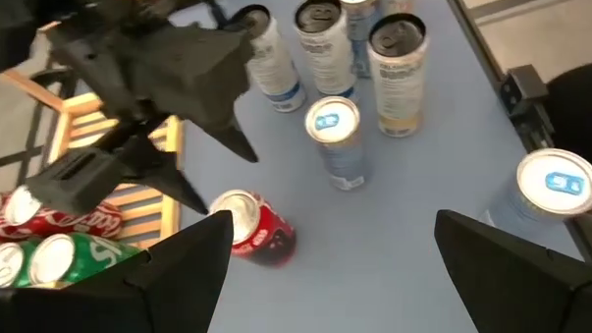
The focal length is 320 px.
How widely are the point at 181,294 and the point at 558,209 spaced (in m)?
0.27

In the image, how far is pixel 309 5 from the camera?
34.7 centimetres

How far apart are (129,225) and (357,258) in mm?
334

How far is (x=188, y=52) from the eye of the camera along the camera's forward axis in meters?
0.18

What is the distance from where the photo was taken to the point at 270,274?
39.3 cm

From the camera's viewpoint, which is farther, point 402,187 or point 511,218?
point 402,187

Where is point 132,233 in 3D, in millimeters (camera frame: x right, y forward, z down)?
(-236, 462, 96)

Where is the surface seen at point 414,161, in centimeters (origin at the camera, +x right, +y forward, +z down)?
(15.2, 40.1, -0.6)

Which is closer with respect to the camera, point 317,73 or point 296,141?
point 317,73

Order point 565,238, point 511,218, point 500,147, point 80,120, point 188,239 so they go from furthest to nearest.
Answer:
point 80,120 > point 500,147 > point 565,238 > point 511,218 > point 188,239

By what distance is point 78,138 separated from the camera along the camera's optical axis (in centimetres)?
58.4

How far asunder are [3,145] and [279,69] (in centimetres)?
211.4

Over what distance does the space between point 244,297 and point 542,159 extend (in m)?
0.34

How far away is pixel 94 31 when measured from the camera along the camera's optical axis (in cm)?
17.6

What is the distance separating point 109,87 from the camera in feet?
0.61

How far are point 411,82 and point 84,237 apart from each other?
0.39 metres

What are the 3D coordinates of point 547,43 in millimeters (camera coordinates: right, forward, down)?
(1050, 1284, -513)

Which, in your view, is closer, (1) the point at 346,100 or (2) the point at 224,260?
(2) the point at 224,260

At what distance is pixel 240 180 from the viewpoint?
1.515 feet

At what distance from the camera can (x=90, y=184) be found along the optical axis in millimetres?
174

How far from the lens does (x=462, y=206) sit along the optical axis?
0.36 meters

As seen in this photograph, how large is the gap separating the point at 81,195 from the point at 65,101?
552mm

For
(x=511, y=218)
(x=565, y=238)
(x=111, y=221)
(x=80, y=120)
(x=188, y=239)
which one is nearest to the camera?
(x=188, y=239)
